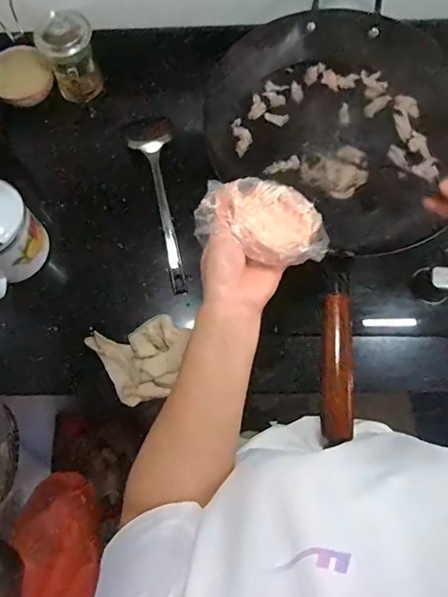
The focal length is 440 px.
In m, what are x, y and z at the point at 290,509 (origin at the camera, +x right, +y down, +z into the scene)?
(0.040, 0.131, 0.287)

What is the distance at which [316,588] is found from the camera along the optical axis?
0.732 ft

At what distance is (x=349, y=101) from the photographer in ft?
2.054

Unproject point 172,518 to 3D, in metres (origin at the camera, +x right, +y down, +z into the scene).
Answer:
(-0.040, 0.168, 0.343)

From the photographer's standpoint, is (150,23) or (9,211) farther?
(150,23)

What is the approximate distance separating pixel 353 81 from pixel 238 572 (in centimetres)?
62.8

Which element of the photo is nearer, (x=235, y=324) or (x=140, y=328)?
(x=235, y=324)

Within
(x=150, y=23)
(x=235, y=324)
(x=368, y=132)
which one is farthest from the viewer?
(x=150, y=23)

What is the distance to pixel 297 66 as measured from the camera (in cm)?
64.5

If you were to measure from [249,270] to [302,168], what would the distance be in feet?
0.915

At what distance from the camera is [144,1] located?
0.656m

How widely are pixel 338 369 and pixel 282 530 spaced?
0.234 meters

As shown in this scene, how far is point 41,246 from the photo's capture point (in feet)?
2.067

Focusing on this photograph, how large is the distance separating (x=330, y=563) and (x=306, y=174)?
488 mm

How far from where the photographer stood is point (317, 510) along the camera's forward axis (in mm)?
286

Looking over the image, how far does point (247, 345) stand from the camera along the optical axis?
386mm

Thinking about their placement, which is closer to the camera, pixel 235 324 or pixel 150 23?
pixel 235 324

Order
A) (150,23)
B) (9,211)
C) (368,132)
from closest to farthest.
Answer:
(9,211) → (368,132) → (150,23)

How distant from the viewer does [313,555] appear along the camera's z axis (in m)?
0.243

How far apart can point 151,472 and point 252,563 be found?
0.512ft

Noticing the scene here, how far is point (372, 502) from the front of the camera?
0.975 feet

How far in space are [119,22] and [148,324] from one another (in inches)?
19.14

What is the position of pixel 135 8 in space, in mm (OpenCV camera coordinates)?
(-140, -463, 658)
